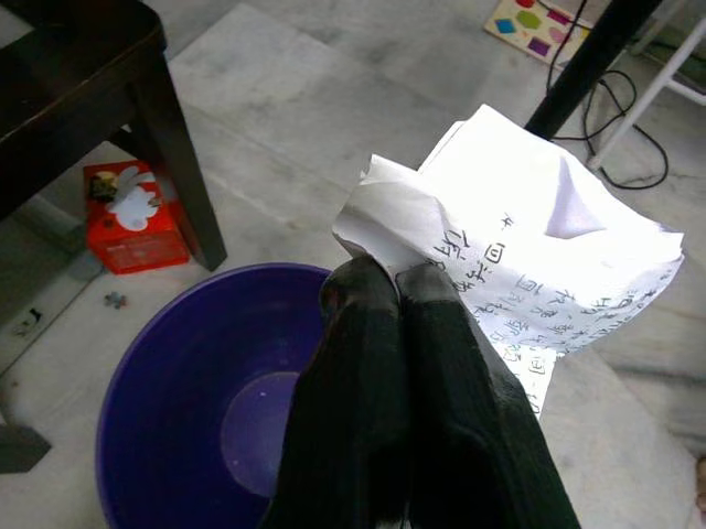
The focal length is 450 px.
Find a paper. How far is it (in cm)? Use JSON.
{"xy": [549, 261], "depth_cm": 10.2}
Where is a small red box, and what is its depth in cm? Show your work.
Pixel: (134, 236)
Edge pixels: (122, 162), (141, 268)
Span in pixels = √((141 - 122)² + (268 - 162)²) = 108 px
Real span ≈ 15.5 cm
Depth = focal length · real span / span in pixels = 450 · 15.5 / 108 = 64.6 cm
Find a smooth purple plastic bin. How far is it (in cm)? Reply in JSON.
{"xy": [162, 390], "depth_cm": 40.4}
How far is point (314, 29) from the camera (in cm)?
91.4
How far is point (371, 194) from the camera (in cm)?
9.6
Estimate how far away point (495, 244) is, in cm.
9.8
